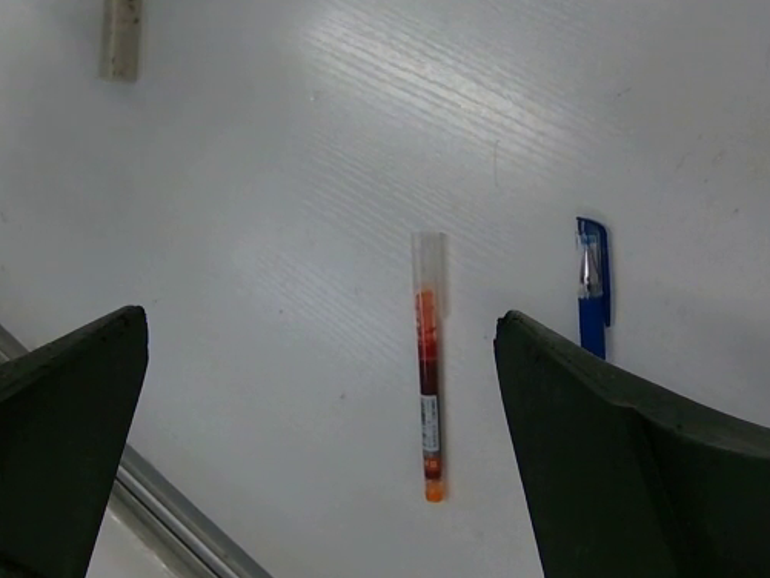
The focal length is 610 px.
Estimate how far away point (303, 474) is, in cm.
35.8
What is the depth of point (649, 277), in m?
0.261
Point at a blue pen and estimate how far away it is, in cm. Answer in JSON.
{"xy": [594, 240], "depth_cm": 26.7}
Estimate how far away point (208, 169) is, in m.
0.366
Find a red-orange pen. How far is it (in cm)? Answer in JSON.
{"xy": [426, 242], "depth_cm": 30.7}
